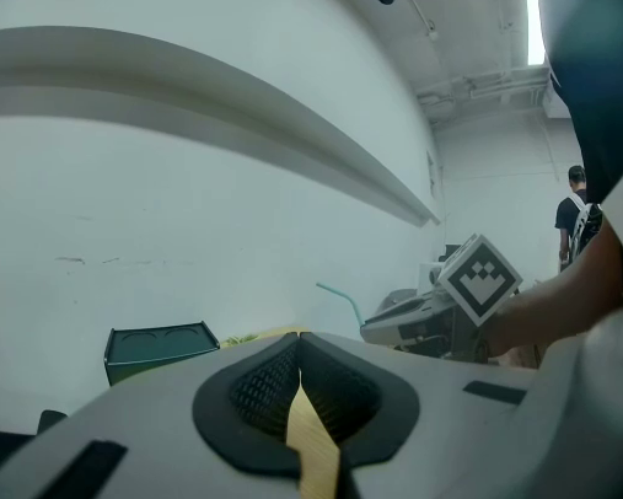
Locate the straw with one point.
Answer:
(354, 305)

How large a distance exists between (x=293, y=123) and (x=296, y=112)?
63 mm

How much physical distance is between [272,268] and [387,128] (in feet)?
3.39

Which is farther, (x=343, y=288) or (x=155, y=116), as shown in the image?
(x=343, y=288)

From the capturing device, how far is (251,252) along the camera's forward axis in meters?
0.56

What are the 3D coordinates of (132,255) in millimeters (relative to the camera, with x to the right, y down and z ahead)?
(-420, 15, 324)

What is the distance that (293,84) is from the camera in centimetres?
44.4

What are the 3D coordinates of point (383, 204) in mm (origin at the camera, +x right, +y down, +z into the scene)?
(513, -313, 1255)

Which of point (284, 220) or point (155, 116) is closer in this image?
point (155, 116)

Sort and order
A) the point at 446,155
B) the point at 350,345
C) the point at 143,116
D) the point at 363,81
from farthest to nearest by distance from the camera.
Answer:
1. the point at 446,155
2. the point at 363,81
3. the point at 143,116
4. the point at 350,345

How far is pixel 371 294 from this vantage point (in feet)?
3.84

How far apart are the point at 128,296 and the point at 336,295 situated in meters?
0.81

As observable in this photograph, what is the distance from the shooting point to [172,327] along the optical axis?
38.6cm

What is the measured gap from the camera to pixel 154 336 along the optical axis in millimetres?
325

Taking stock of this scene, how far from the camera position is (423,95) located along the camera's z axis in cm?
180.0

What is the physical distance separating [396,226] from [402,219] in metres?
0.17

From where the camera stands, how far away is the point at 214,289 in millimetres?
480

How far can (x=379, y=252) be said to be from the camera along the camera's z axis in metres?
1.21
